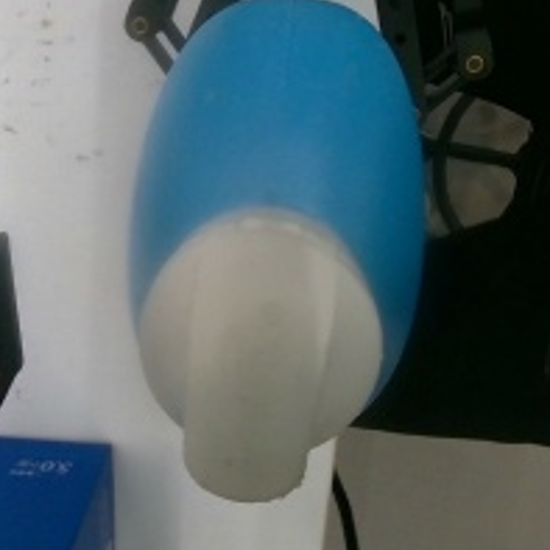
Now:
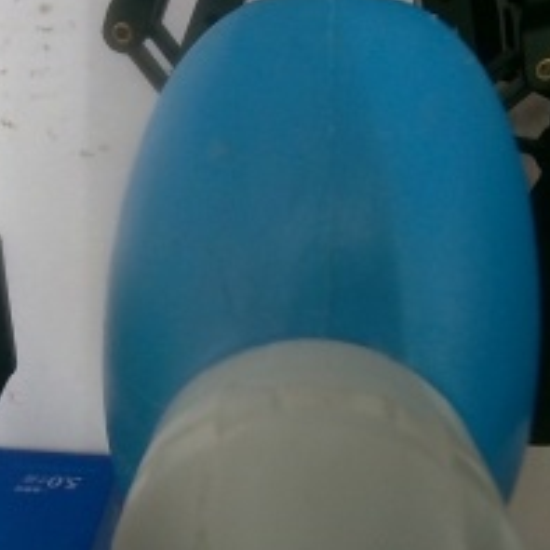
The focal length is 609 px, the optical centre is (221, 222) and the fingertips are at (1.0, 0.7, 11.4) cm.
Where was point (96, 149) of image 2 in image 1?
[91, 153]
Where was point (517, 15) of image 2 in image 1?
[451, 20]
